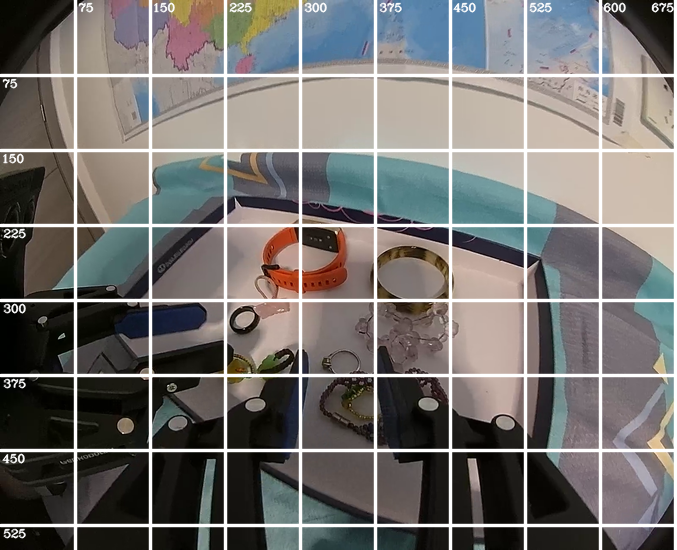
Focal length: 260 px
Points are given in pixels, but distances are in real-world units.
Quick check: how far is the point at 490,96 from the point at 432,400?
25.3cm.
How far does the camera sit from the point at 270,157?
29.6cm.
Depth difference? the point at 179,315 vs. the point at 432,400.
5.5cm.
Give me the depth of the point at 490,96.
15.5cm.
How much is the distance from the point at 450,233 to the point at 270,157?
24.7cm.
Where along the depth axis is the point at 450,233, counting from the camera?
18.0cm.
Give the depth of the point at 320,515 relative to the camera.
9.3cm.
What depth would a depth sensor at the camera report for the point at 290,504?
9.8cm.
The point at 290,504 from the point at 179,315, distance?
12.2cm.
